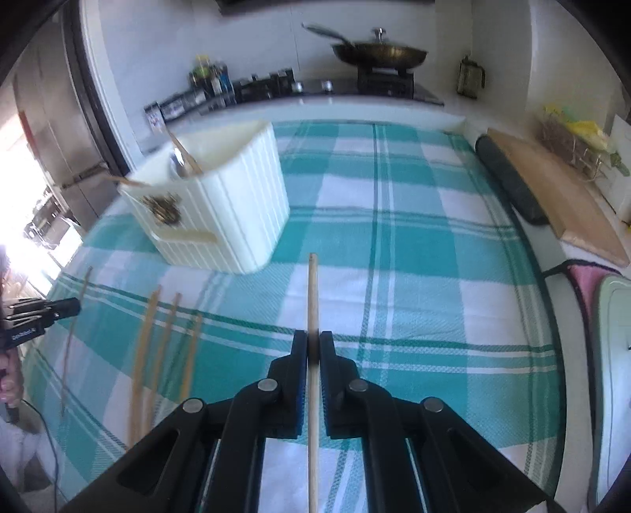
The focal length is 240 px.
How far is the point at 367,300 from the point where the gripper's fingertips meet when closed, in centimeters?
11.0

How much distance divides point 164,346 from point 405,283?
0.853 feet

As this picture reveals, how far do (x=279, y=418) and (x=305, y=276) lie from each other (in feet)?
0.634

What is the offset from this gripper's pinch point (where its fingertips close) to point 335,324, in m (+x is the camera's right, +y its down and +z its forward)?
(0.020, 0.010, 0.085)

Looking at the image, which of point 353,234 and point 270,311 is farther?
point 353,234

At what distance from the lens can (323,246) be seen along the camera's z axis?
0.273 m

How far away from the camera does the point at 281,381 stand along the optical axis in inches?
2.97

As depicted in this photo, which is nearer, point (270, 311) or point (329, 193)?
point (270, 311)

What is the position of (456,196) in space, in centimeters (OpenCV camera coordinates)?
(21.9, -11.5, 30.6)

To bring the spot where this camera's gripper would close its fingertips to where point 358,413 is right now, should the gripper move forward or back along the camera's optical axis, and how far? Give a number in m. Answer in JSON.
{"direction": "back", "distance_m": 0.065}

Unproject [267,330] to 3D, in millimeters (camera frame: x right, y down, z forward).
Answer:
(-40, 54, 218)

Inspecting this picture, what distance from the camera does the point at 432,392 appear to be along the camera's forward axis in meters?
0.164

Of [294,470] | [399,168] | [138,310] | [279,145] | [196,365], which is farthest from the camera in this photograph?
[279,145]

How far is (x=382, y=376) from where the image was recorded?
0.180m

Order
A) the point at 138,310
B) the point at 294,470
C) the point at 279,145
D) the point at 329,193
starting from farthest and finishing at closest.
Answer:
the point at 279,145 > the point at 329,193 > the point at 138,310 > the point at 294,470

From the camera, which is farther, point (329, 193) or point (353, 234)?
point (329, 193)

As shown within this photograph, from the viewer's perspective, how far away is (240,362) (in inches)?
7.89

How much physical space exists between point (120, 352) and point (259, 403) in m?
0.266

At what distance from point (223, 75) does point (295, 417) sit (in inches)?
50.92

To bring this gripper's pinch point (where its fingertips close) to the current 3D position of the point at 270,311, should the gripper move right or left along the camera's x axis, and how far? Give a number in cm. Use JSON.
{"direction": "left", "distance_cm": 4.0}

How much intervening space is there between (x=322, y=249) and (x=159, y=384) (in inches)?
9.06

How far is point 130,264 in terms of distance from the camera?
0.299 m

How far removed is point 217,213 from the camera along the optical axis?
7.54 inches

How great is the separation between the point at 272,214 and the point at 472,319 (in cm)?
23.5

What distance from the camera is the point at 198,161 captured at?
0.907ft

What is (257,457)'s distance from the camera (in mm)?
45

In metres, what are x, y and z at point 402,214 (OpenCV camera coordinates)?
(0.117, -0.075, 0.291)
